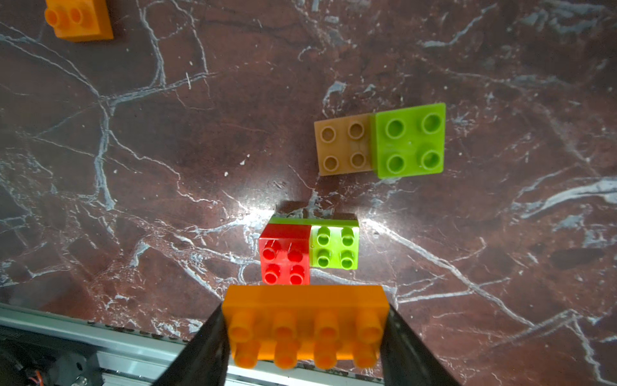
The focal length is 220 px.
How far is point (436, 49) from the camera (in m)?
0.120
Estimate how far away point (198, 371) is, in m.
0.065
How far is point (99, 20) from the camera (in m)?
0.131
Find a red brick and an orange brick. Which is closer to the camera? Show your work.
Red brick: pixel (283, 254), depth ≈ 13.8 cm
Orange brick: pixel (305, 301), depth ≈ 8.4 cm
Comparison: 8.4 < 13.8
Closer to the camera: orange brick
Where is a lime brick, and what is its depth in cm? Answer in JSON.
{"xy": [335, 247], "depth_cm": 15.0}
